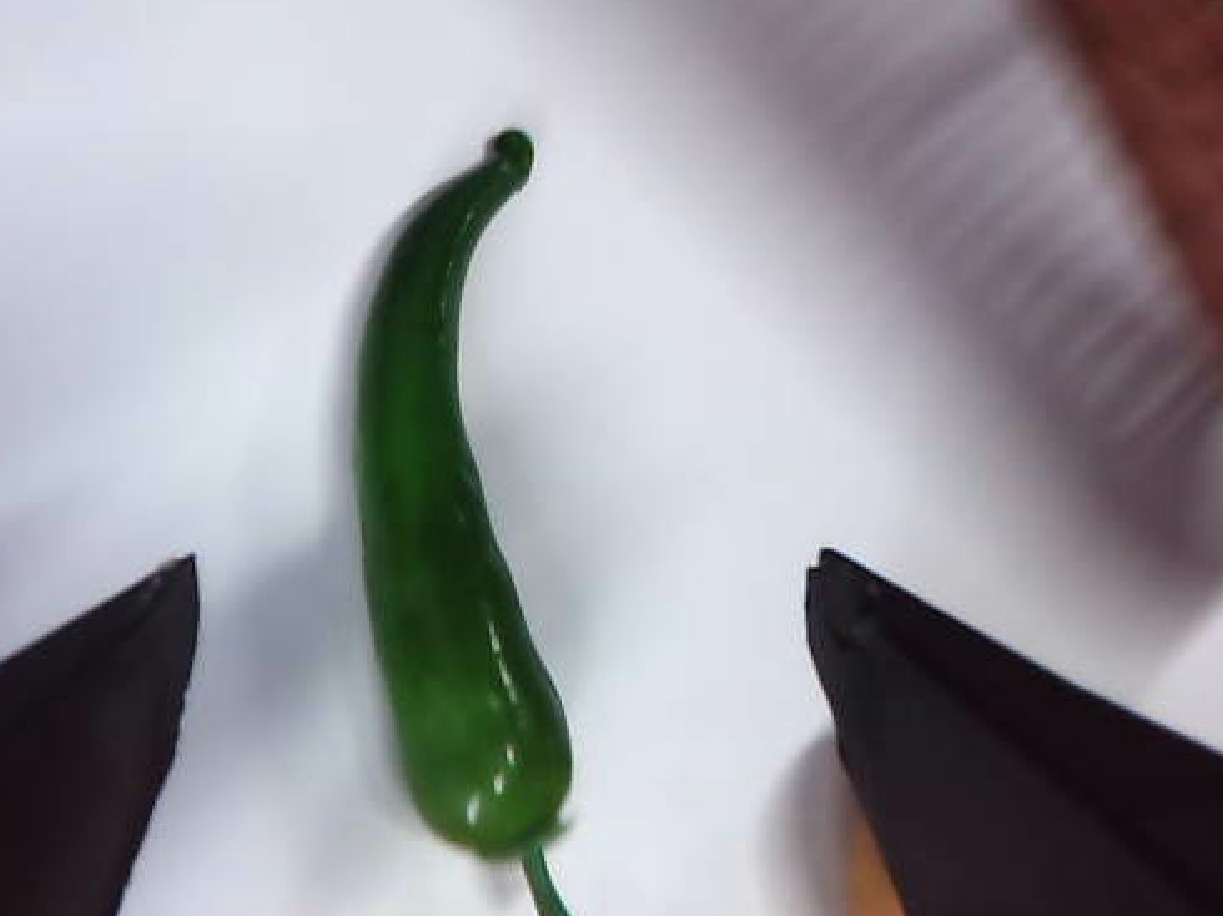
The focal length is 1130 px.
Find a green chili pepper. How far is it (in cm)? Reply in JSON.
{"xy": [438, 565], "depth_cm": 21.9}
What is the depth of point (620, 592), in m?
0.259
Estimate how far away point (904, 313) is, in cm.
29.7
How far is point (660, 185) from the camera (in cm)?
29.3
